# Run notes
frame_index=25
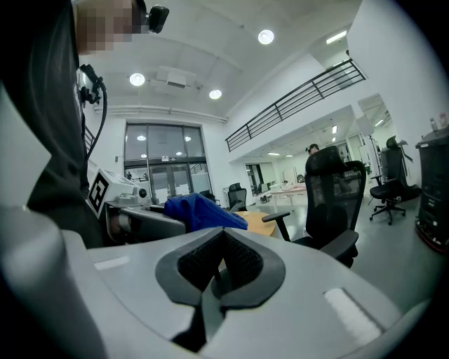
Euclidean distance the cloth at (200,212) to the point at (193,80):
502cm.
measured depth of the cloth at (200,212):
14cm.
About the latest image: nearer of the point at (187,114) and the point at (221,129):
The point at (187,114).
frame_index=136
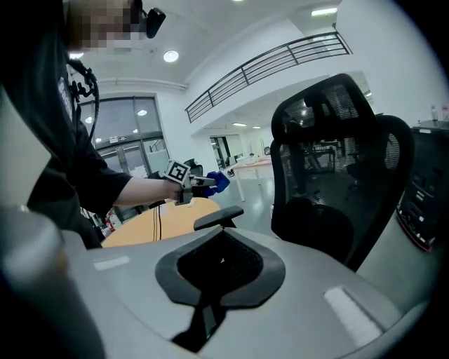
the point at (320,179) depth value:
28cm.
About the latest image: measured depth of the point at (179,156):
427cm.
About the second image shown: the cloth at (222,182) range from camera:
45cm.
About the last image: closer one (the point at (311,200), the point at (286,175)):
The point at (311,200).
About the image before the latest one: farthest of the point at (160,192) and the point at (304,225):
The point at (160,192).
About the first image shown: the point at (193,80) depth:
323cm.
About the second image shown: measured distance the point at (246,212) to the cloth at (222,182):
156cm.
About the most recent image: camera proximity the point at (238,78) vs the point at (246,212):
The point at (246,212).
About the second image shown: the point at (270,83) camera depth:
217cm.
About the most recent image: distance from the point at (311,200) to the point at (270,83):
332cm.
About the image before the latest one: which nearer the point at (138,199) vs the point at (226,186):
The point at (138,199).
